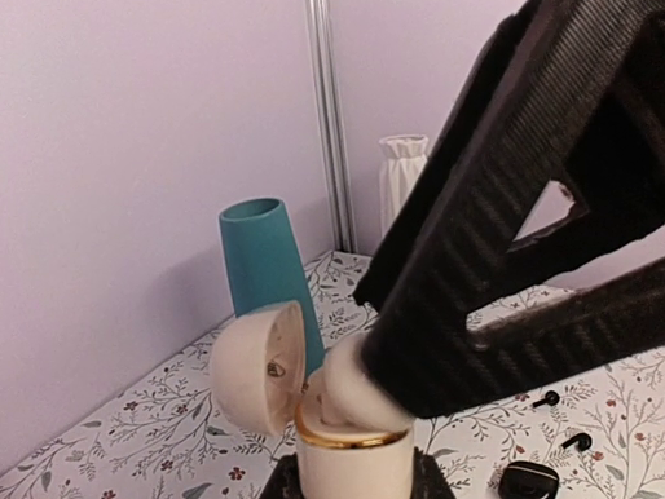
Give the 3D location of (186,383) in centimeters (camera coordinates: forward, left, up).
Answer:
(53.5, 19.0, -17.2)

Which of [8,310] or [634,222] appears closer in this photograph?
[634,222]

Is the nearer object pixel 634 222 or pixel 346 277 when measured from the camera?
pixel 634 222

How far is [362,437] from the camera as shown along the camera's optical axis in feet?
0.221

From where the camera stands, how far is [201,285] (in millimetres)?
630

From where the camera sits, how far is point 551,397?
0.421m

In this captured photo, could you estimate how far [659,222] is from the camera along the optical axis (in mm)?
95

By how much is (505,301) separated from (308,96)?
19.31 inches

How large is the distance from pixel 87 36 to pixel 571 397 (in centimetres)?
68.8

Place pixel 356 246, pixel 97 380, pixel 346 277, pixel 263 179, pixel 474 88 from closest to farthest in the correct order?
1. pixel 474 88
2. pixel 97 380
3. pixel 263 179
4. pixel 346 277
5. pixel 356 246

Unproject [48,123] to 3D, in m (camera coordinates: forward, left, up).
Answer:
(0.411, 0.318, 0.140)

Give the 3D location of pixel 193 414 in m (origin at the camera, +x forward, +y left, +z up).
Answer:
(0.481, 0.165, -0.193)

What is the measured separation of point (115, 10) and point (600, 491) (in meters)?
0.731

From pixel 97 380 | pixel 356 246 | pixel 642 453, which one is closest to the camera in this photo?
pixel 642 453

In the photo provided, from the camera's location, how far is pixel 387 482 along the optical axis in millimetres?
69

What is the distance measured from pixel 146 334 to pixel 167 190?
0.195m

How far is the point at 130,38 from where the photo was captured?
47.2 centimetres

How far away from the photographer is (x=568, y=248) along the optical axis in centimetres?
10.1

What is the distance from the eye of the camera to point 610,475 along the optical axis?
0.315 m

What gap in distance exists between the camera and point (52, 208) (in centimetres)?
43.2

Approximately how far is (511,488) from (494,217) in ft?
1.179

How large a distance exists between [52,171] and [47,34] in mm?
157

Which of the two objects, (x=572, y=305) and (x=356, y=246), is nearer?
(x=572, y=305)
